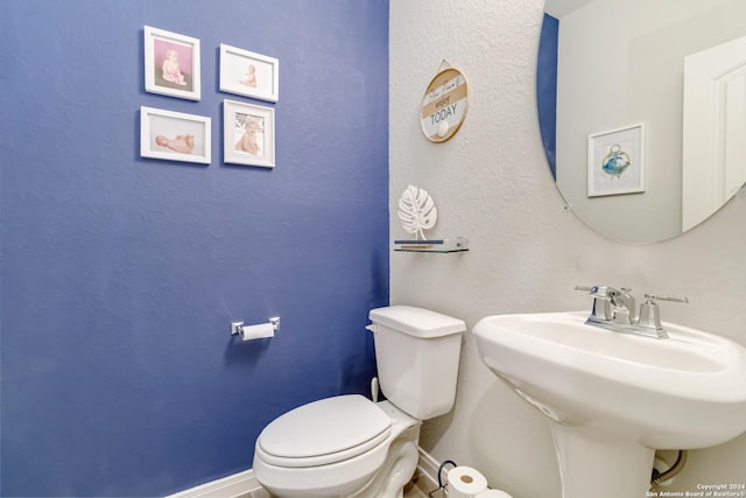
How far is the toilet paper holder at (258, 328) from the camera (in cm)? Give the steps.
Opposite edges: (230, 332), (279, 326)
True span ≈ 20.2 cm
Apparent span = √((279 - 230)² + (332 - 326)²) = 49 px
Focal length ≈ 320 px
Distance = focal length × true span / apparent span = 320 × 20.2 / 49 = 131.9 cm
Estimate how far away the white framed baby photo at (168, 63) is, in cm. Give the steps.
Opposite edges: (172, 32), (172, 96)
True span ≈ 23.5 cm
Apparent span = 96 - 32 = 64 px
Distance = focal length × true span / apparent span = 320 × 23.5 / 64 = 117.5 cm
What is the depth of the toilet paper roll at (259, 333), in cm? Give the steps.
Opposite edges: (240, 334), (275, 329)
True span ≈ 14.2 cm
Apparent span = √((275 - 240)² + (334 - 329)²) = 35 px
Distance = focal length × true span / apparent span = 320 × 14.2 / 35 = 129.8 cm
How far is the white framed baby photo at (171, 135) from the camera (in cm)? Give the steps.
Opposite edges: (139, 135), (211, 135)
True span ≈ 26.6 cm
Apparent span = 211 - 139 = 72 px
Distance = focal length × true span / apparent span = 320 × 26.6 / 72 = 118.2 cm
